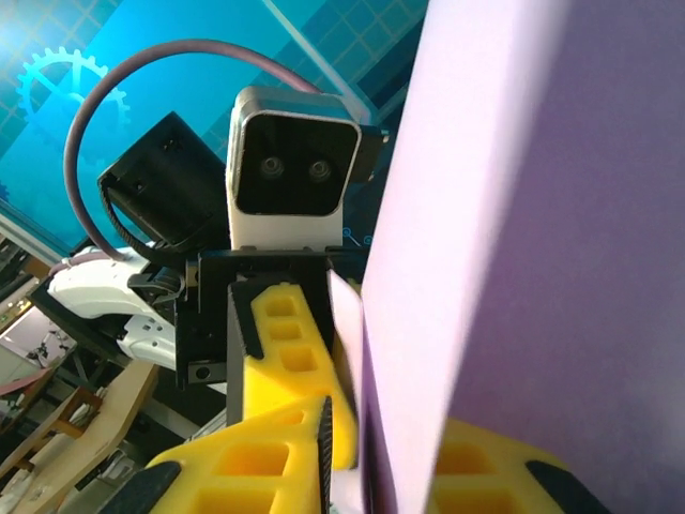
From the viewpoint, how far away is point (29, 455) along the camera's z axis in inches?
74.35

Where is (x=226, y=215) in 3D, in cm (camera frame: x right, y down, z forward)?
(-6.5, -2.5, 23.3)

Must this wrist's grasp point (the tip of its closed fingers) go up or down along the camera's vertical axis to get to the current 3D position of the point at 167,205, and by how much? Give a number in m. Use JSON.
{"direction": "up", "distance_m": 0.064}

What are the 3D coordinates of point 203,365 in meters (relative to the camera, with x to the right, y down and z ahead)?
(-0.061, 0.045, 0.182)

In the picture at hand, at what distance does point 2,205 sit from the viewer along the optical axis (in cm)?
65.9

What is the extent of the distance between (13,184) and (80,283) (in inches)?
16.21

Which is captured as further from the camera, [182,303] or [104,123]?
[104,123]

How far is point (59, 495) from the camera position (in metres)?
1.452

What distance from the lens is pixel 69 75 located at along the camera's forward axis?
603 millimetres

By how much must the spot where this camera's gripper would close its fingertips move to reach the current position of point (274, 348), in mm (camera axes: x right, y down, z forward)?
(-22, -8, 33)

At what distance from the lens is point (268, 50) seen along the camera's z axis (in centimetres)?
60.9

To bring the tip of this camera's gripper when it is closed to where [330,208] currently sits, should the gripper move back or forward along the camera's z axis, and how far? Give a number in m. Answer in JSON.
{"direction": "forward", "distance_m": 0.084}

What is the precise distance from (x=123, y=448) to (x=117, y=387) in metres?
0.312

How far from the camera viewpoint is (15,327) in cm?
252.8

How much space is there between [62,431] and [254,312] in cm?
213.1

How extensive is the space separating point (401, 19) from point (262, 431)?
669 mm

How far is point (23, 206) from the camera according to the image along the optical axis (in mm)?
668

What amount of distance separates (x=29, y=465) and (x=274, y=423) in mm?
2375

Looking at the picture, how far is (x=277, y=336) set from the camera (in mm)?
134

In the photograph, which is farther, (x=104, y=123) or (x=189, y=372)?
(x=104, y=123)

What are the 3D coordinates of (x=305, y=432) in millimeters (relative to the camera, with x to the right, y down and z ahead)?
(-7, 30, 73)

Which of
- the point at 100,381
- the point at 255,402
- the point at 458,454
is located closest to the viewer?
the point at 458,454

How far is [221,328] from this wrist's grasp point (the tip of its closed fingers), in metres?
0.099

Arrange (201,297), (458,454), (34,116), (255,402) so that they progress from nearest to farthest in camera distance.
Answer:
1. (458,454)
2. (255,402)
3. (201,297)
4. (34,116)

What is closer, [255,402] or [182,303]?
[255,402]

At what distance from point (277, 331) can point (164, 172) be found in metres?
0.127

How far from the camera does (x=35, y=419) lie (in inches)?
85.74
